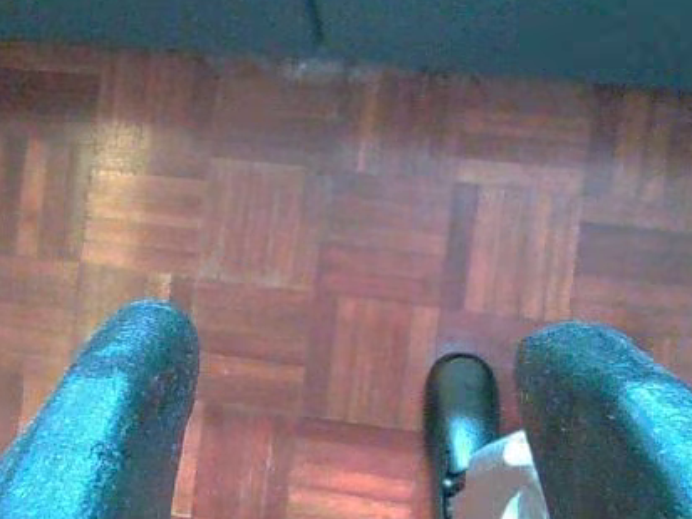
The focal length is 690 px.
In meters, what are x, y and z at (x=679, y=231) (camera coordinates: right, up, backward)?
(0.330, 0.027, -0.688)

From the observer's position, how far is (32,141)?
723mm

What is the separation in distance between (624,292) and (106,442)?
2.290ft

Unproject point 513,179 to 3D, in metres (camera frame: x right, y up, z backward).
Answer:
(0.168, 0.080, -0.703)

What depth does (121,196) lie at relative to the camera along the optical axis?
71.9 cm

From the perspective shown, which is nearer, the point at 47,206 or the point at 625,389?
the point at 625,389

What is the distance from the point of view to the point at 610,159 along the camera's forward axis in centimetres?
69.4

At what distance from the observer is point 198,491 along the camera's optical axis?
27.36 inches

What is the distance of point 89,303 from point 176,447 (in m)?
0.675

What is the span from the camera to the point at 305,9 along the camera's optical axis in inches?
22.78

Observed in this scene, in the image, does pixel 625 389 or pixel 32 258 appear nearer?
pixel 625 389

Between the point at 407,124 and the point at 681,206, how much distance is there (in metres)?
0.284

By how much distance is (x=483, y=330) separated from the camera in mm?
695

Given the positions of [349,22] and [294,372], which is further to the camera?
[294,372]

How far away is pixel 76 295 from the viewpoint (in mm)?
713

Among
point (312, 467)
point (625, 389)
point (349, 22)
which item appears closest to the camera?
point (625, 389)

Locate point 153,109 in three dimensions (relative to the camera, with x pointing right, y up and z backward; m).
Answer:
(-0.209, 0.160, -0.719)

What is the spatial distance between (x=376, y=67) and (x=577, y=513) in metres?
0.670

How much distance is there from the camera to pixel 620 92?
0.692 metres

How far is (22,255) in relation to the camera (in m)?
0.717

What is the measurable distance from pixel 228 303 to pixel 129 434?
651 mm

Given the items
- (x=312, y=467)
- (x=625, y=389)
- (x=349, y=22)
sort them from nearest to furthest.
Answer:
(x=625, y=389) → (x=349, y=22) → (x=312, y=467)

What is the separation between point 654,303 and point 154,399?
69.7 centimetres
